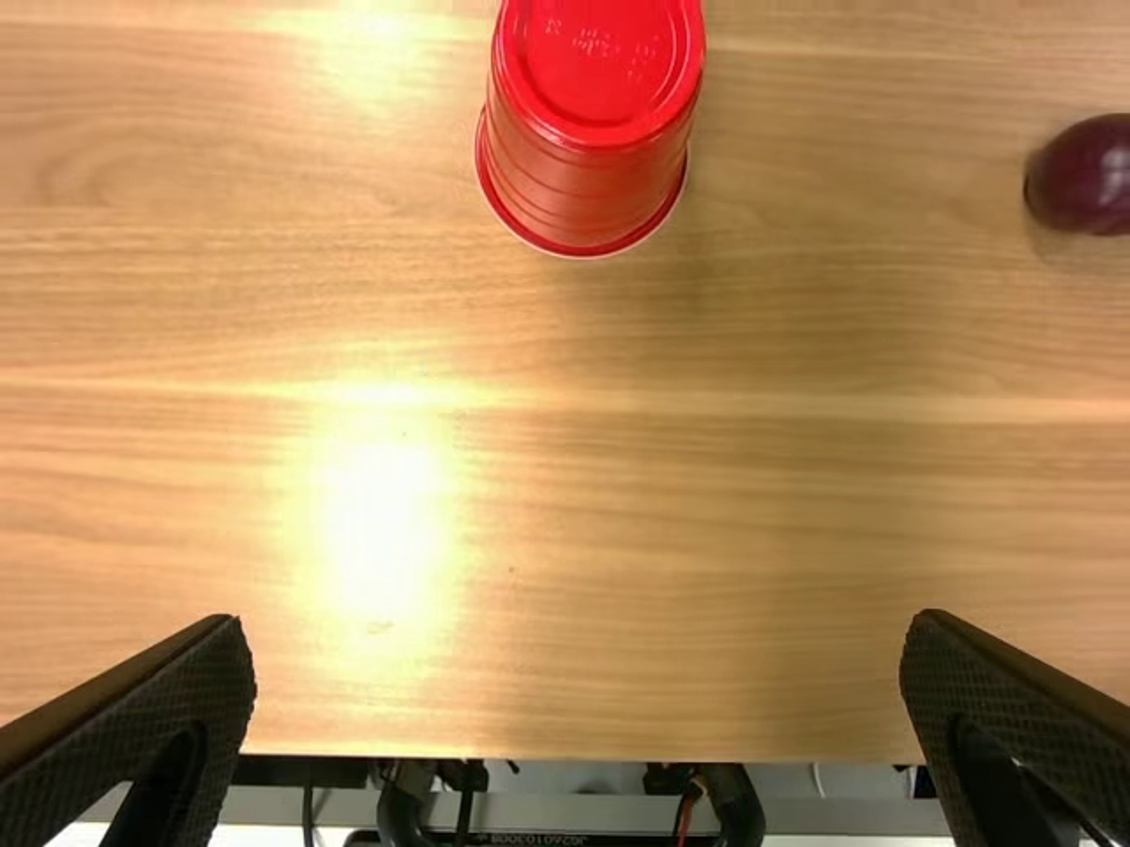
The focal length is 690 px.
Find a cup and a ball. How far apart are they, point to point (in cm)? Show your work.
Cup: at (592, 115), depth ≈ 20.5 cm
Ball: at (1081, 173), depth ≈ 28.8 cm
Gap across the image ≈ 20.9 cm
Depth gap = 28.8 - 20.5 = 8.3 cm
Distance = √(gap across the image² + depth gap²) = √(20.9² + 8.3²) = 22.5 cm
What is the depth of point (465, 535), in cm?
32.7
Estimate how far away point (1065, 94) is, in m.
0.319
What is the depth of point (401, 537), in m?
0.326
